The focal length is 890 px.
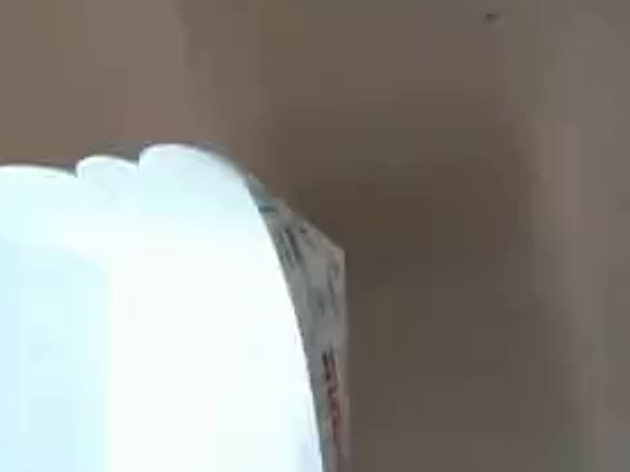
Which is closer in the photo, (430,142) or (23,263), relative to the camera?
(23,263)

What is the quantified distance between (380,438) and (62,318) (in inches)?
5.10

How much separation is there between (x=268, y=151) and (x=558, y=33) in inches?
3.87

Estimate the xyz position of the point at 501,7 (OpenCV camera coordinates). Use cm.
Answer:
(5.0, -6.2, 23.4)

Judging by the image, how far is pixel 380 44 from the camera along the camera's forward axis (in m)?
0.252

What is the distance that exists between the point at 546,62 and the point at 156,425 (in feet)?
0.446

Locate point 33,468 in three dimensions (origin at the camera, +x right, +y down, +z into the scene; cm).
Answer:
(-6.4, 5.3, 21.0)

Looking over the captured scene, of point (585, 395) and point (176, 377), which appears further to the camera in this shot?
point (585, 395)

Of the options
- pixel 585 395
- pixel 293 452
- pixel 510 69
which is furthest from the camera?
pixel 585 395

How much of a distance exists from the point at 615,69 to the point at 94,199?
135 millimetres

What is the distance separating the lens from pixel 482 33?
0.238 m

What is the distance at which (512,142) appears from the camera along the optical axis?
0.245 meters

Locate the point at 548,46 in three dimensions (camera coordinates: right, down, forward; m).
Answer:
(0.063, -0.051, 0.231)

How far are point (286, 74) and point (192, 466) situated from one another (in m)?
0.122

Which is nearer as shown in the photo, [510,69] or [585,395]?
[510,69]

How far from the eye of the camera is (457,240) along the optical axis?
262 millimetres

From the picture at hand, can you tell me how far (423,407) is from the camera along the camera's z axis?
0.288 metres

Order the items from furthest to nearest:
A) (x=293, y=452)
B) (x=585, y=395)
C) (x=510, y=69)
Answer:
(x=585, y=395) > (x=510, y=69) > (x=293, y=452)

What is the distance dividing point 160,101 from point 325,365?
161 millimetres

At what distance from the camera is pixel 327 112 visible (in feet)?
0.876

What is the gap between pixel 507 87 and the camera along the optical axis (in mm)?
240

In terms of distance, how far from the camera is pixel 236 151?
0.286 meters

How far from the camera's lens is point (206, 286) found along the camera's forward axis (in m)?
0.200
